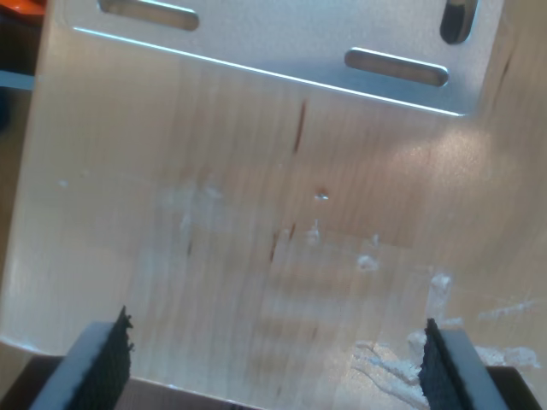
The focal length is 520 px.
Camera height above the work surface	0.168 m
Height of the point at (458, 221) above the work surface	0.000 m
